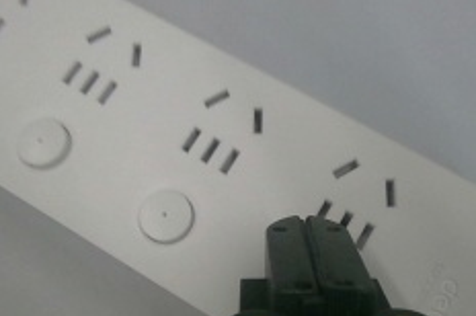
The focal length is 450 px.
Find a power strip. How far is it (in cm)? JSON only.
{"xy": [132, 130], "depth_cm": 12.7}
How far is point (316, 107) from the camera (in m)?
0.127
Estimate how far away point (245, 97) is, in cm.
12.8
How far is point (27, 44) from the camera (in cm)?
13.4
